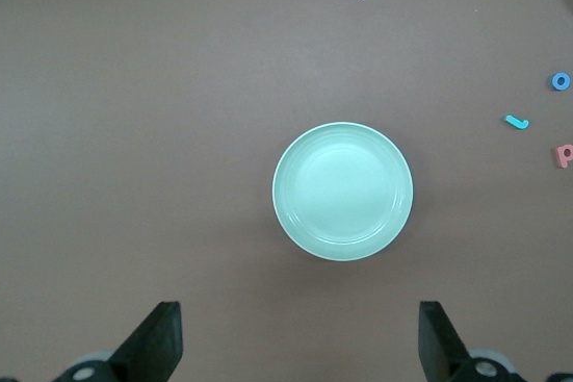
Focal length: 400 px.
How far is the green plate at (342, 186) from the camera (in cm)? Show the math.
True size ~ 19.6 cm
Edges: (272, 191), (412, 191)
Apparent size = 412 - 272 = 140 px
Depth = focal length * true size / apparent size = 400 * 19.6 / 140 = 56.0 cm
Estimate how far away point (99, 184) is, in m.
0.599
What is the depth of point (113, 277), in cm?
61.0
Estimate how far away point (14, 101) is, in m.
0.590
